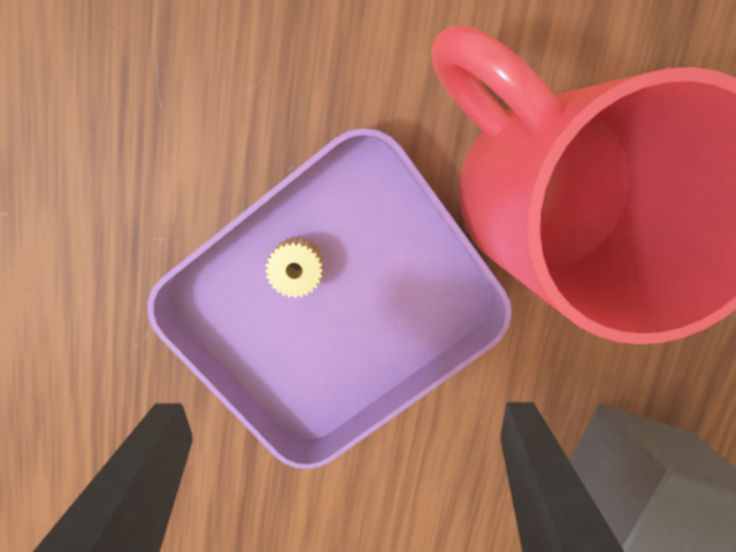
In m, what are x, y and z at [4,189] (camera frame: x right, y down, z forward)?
(-0.139, -0.033, 0.188)

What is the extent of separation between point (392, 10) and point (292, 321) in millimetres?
125

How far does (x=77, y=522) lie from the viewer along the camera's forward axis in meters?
0.09

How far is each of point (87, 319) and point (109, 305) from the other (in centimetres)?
1.1

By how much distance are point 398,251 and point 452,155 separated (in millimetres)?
43

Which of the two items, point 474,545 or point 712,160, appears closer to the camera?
point 712,160

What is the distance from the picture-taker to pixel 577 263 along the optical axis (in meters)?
0.20

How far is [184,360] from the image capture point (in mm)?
188

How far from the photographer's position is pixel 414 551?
24.2cm

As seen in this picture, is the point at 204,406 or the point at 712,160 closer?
the point at 712,160

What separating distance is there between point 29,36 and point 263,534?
22.8cm

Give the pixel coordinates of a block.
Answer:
(657,484)

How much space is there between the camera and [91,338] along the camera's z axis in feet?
0.67

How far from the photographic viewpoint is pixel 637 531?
0.18 meters

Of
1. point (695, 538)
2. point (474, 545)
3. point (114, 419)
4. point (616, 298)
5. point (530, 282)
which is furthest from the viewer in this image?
point (474, 545)

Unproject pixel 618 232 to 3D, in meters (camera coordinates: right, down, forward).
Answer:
(0.099, -0.017, 0.196)

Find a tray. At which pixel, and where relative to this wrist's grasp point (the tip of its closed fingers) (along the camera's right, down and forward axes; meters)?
[360, 313], offset (0.003, -0.019, 0.087)

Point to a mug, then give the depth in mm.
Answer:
(605, 192), 196 mm

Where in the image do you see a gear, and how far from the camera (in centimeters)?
(293,276), 18.9 centimeters

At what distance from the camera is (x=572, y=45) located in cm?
18.5

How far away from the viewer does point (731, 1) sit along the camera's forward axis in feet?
0.60
